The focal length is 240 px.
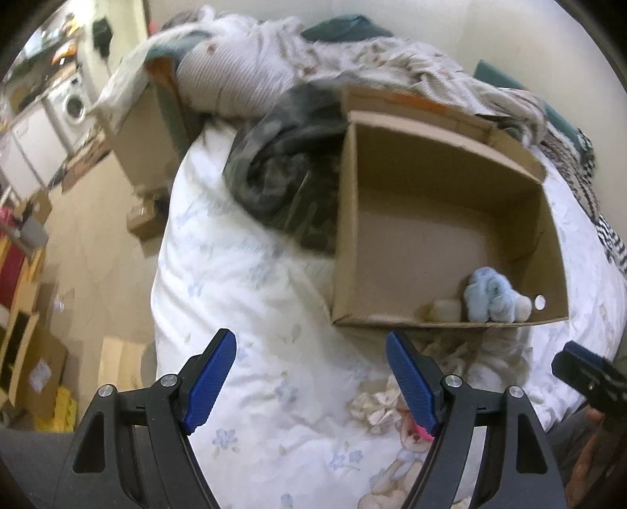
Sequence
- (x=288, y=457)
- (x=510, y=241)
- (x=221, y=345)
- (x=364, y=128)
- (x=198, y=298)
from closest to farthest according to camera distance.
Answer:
(x=221, y=345), (x=288, y=457), (x=364, y=128), (x=198, y=298), (x=510, y=241)

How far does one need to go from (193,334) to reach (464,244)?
0.346 m

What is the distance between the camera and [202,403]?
0.069m

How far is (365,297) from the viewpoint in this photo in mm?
252

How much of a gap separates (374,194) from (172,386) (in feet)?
0.972

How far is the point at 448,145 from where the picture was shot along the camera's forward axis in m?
0.201

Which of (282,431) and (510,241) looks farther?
(510,241)

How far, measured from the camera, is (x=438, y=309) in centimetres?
23.6

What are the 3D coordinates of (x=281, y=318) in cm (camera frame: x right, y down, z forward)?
(-2.9, 5.1, 23.5)

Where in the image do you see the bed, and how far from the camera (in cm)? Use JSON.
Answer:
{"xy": [251, 274], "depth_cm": 25.7}

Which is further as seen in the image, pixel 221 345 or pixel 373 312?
pixel 373 312

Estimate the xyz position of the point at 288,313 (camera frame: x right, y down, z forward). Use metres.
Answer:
(-0.023, 0.047, 0.237)

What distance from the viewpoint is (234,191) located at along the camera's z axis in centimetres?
26.8

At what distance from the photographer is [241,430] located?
17.8cm

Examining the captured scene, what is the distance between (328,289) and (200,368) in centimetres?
18.6

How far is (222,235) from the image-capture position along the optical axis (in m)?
0.283

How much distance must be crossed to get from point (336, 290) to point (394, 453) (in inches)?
6.85

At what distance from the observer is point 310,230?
0.275 metres
